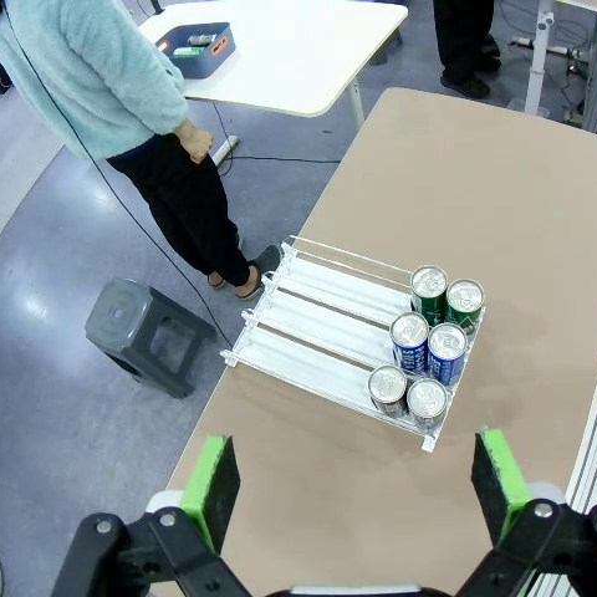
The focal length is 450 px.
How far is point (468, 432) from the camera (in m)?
0.65
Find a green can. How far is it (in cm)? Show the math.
Position in the image: (427, 280)
Edge pixels: (412, 296), (445, 296)
Apparent size = 445 − 412 = 33 px
Physical size ≈ 4.6 cm
Distance = focal length × physical size ÷ apparent size = 450 × 4.6 ÷ 33 = 62.7 cm
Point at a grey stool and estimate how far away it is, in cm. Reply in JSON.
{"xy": [128, 311], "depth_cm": 142.4}
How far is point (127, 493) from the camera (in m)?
1.53
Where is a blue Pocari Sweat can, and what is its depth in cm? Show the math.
Position in the image: (411, 328)
Edge pixels: (393, 343), (427, 343)
Apparent size = 427 − 393 = 34 px
Physical size ≈ 4.4 cm
Distance = focal length × physical size ÷ apparent size = 450 × 4.4 ÷ 34 = 58.2 cm
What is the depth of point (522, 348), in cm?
69.5
